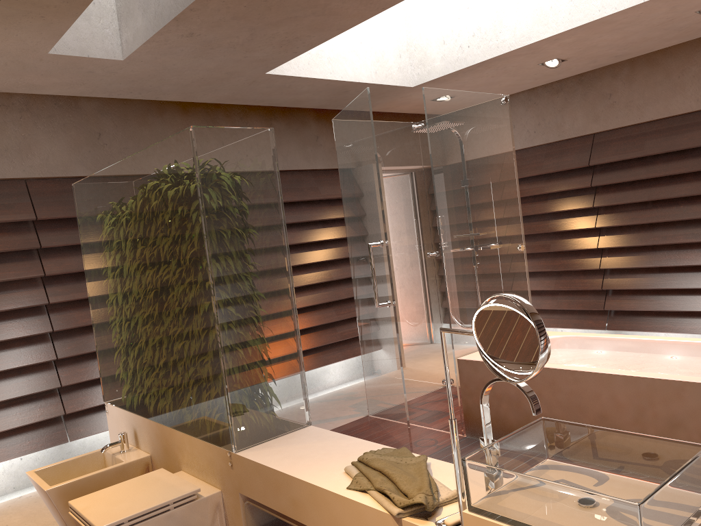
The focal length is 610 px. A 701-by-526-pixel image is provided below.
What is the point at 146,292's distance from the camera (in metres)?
2.68

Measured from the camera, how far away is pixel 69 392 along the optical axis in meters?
4.19

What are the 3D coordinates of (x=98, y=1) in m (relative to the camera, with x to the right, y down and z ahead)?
(-1.41, -1.47, 3.40)

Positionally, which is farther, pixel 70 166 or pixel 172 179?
pixel 70 166

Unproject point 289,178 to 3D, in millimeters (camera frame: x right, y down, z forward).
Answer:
(-557, -768, 5517)

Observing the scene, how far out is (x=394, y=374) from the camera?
3.79m

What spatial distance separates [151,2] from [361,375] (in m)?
3.99

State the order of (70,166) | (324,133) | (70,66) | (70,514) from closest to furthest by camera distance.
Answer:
1. (70,514)
2. (70,66)
3. (70,166)
4. (324,133)

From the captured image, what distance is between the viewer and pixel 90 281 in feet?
10.6

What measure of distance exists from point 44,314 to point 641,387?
3.68 metres

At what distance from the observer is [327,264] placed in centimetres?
571

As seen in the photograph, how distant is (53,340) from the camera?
13.6 feet

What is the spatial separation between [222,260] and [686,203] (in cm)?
428

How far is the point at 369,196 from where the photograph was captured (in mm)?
3807

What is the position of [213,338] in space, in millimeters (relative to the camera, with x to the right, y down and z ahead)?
(-504, 279, 2241)

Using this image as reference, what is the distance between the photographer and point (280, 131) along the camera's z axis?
17.8 ft

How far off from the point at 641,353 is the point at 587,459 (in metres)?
2.50

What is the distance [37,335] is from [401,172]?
9.49ft

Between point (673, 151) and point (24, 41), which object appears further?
point (673, 151)

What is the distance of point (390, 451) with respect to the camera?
2.05m

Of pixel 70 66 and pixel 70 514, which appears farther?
pixel 70 66

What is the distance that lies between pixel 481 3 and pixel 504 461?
3817 millimetres

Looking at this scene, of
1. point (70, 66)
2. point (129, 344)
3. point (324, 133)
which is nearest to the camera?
point (129, 344)
